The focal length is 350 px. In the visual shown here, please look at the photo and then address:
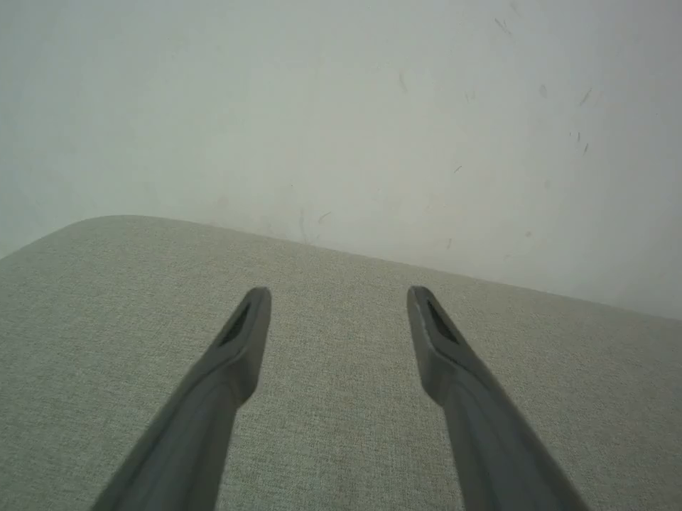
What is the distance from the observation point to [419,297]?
98mm

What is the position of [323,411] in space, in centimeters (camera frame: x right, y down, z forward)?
(-1.2, 10.5, 23.8)

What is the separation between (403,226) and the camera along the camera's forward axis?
0.61 meters

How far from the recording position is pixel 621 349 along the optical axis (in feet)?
1.20

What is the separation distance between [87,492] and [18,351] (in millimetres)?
135

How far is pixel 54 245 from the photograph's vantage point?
15.98 inches

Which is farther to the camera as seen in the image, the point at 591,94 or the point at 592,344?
the point at 591,94

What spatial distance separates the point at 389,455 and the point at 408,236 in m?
0.44

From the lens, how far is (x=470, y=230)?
0.60 metres

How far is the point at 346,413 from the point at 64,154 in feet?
2.25

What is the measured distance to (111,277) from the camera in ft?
1.14

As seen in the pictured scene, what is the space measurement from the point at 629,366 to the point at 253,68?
602 millimetres

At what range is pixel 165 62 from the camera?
529mm

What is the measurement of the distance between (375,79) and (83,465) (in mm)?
525

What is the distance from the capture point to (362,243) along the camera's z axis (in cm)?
63.4

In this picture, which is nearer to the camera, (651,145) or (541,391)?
(541,391)

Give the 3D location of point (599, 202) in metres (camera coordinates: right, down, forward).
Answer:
(0.420, -0.086, 0.550)

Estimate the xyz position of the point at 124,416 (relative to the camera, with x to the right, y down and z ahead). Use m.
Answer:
(-0.134, 0.100, 0.220)

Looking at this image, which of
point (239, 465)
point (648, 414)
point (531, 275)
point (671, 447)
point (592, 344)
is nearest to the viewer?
point (239, 465)

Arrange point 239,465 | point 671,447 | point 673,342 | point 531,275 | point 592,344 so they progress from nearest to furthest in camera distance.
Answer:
point 239,465 → point 671,447 → point 592,344 → point 673,342 → point 531,275

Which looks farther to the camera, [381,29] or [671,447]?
[381,29]

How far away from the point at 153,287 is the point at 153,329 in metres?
0.07

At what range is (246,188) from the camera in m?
0.61
